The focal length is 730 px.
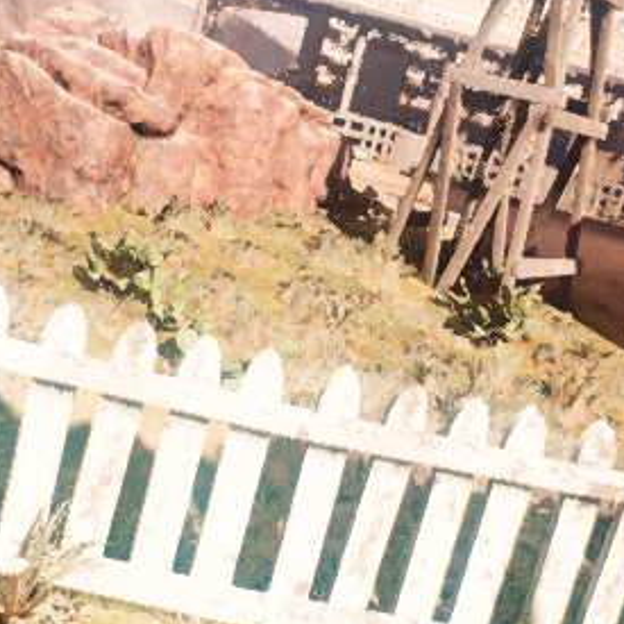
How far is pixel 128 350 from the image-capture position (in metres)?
2.61

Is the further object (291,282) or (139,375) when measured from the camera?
(291,282)

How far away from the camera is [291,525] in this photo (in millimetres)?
2856

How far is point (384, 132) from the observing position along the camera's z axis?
19.1 metres

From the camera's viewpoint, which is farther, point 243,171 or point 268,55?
point 268,55

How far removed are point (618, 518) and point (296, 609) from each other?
1.26 metres

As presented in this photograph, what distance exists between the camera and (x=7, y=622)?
2.56 meters

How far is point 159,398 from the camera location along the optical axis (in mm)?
2563

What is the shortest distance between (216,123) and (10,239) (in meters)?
3.30

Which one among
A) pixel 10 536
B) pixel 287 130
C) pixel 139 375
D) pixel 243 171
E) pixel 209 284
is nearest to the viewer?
pixel 139 375

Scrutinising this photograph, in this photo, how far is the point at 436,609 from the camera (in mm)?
3165

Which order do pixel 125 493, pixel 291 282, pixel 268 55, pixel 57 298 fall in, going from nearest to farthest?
1. pixel 125 493
2. pixel 57 298
3. pixel 291 282
4. pixel 268 55

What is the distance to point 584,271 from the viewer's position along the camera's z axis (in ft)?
34.2

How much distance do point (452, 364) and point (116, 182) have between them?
402 cm

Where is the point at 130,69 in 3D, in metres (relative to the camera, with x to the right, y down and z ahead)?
(-2.12, -2.84, 8.03)

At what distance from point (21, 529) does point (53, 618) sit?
42 centimetres

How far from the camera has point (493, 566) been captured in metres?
3.00

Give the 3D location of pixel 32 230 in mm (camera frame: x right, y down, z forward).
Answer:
(-2347, -722, 6077)

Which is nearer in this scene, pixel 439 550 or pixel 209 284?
pixel 439 550

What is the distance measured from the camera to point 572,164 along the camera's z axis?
852cm

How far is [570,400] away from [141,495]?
4012mm

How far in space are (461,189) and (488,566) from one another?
16.0 metres

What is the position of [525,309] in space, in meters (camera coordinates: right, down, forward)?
(2.04, -0.08, 7.10)
